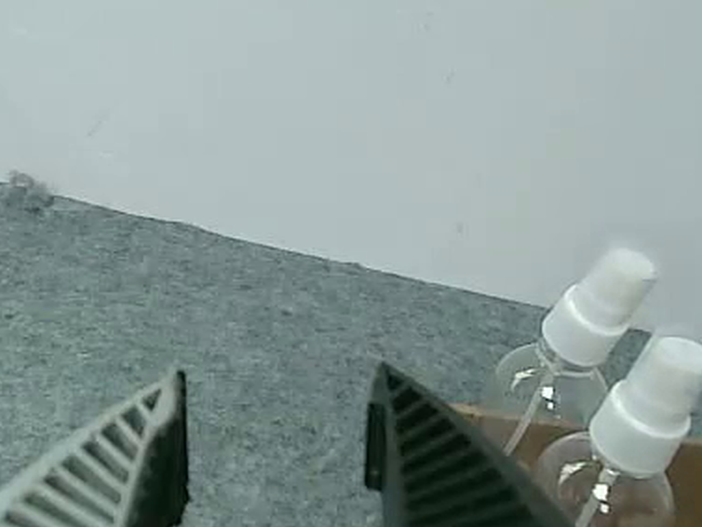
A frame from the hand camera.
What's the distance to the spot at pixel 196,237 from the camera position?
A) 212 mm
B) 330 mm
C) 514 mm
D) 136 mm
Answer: C) 514 mm
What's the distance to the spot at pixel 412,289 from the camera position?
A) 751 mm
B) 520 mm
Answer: B) 520 mm
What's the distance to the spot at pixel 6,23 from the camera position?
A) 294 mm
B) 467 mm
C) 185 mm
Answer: B) 467 mm
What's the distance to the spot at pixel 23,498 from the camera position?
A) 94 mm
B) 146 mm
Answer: A) 94 mm
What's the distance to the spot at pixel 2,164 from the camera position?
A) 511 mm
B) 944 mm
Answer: A) 511 mm
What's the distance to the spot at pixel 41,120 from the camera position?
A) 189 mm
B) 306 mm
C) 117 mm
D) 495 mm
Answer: D) 495 mm
